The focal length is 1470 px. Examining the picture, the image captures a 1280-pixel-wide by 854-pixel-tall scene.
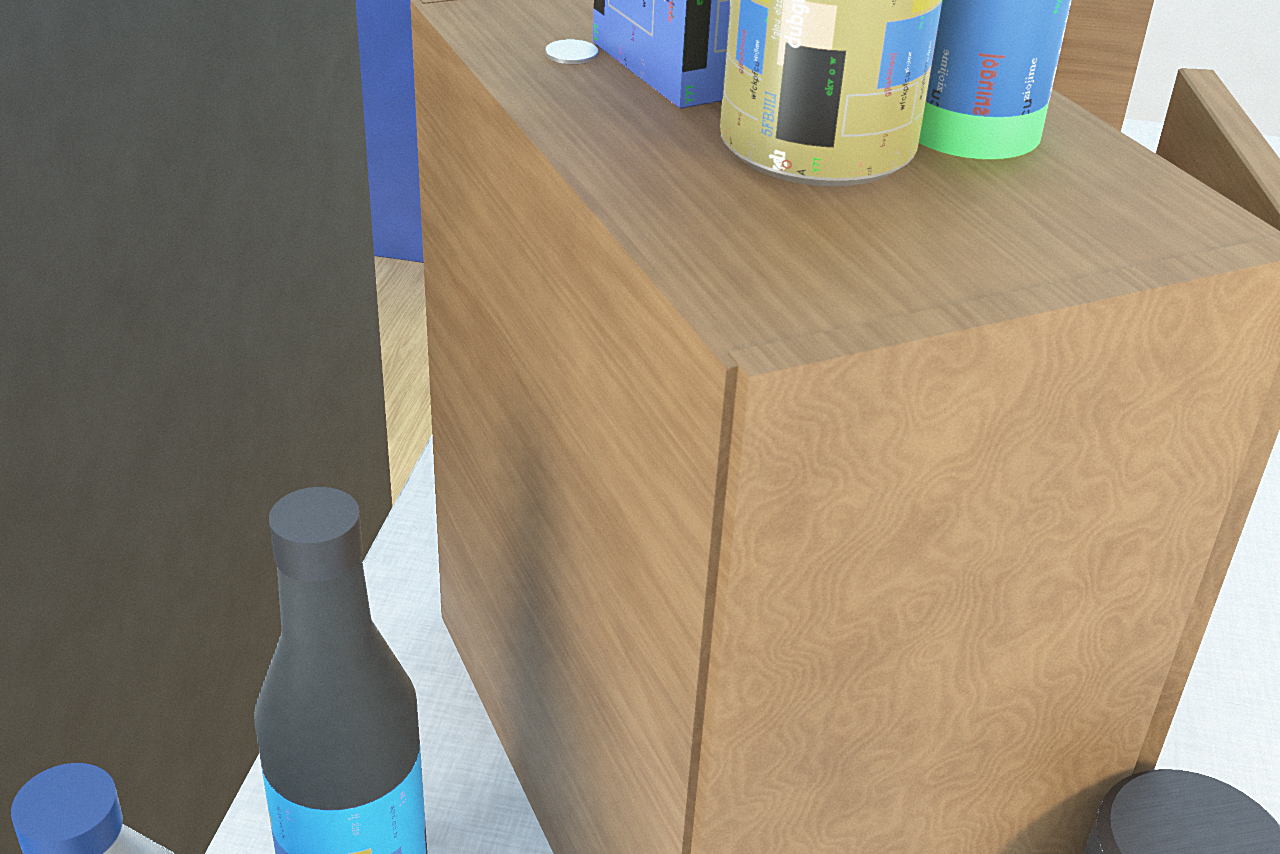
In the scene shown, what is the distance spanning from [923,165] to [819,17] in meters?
0.07

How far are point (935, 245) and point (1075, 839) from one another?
0.939ft

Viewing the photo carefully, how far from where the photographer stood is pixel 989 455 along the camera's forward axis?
43.7 centimetres

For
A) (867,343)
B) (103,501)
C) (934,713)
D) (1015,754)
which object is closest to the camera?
(867,343)

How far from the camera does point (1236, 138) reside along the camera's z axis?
51.4 cm

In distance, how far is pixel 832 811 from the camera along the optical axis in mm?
511

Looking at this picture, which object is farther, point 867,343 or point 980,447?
point 980,447

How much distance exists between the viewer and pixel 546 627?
598 millimetres

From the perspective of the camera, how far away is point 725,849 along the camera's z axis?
0.50 m

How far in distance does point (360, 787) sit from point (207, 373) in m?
0.79

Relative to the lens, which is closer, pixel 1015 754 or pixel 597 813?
pixel 1015 754

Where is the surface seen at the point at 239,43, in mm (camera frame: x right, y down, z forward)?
(-333, -319, 1221)

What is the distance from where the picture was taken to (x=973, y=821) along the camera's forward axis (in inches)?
21.87

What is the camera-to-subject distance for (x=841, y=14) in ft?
1.42

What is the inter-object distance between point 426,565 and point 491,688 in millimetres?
128

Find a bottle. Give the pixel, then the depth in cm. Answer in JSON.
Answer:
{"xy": [335, 697], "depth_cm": 51.9}

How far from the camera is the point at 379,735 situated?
0.53m

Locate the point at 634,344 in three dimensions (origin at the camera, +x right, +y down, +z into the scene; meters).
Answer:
(-0.002, -0.025, 0.440)
